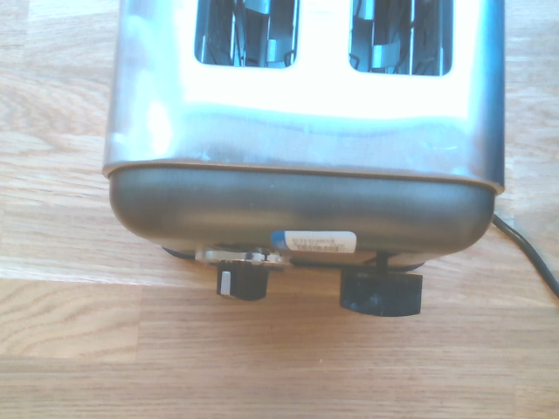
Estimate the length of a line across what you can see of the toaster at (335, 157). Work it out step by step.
Physical span ≈ 14.8 cm
Edge pixels: (105, 157), (503, 157)
Span in pixels = 503 - 105 = 398 px
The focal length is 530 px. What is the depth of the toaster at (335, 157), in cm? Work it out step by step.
Distance = focal length * physical span / span in pixels = 530 * 14.8 / 398 = 19.7 cm
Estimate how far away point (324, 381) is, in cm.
34.8
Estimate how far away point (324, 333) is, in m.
0.352
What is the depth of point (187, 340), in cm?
35.3
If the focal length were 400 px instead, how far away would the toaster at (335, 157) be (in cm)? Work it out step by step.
Distance = focal length * physical span / span in pixels = 400 * 14.8 / 398 = 14.9 cm
